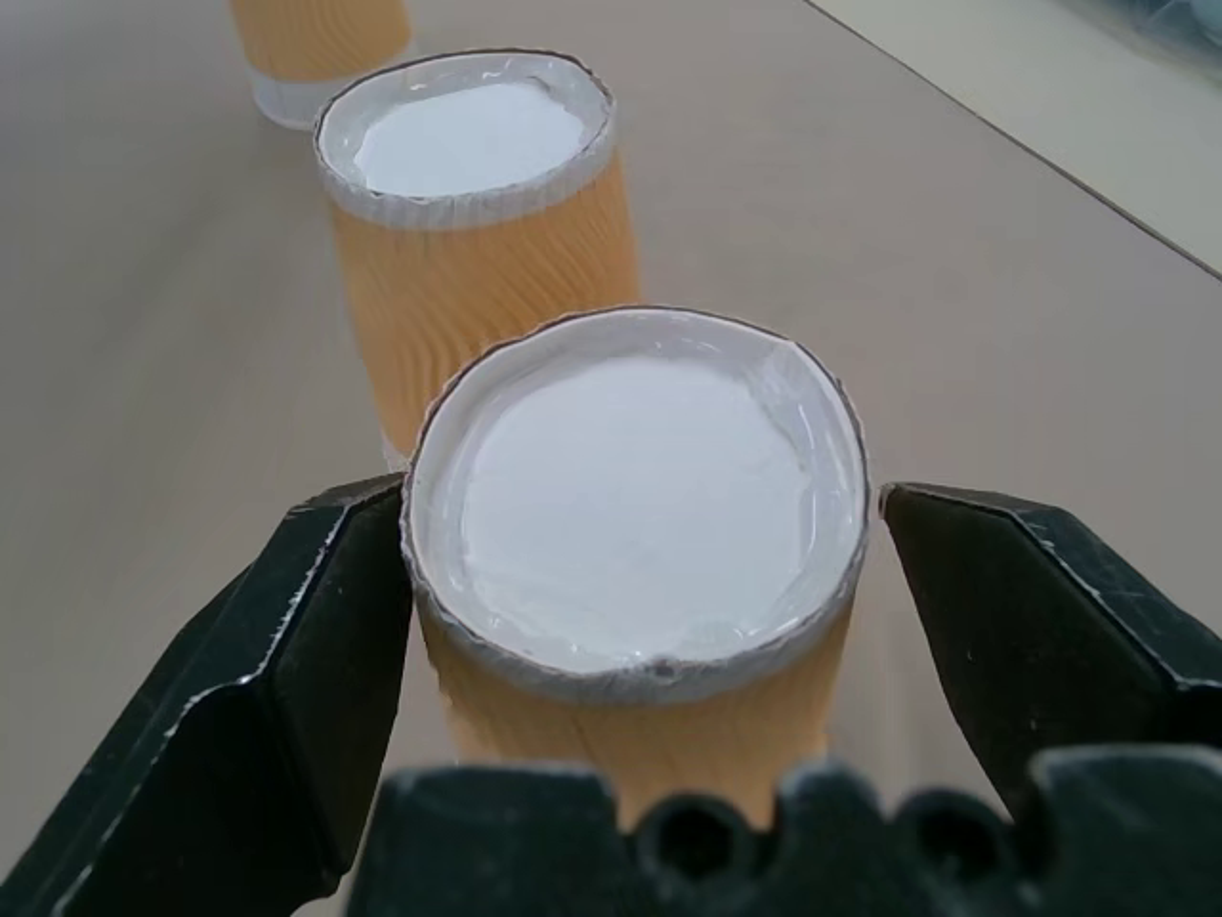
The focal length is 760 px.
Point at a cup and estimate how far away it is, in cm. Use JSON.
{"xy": [638, 482], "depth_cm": 8.9}
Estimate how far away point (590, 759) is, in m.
0.078
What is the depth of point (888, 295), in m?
0.222
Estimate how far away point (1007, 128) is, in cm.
28.2
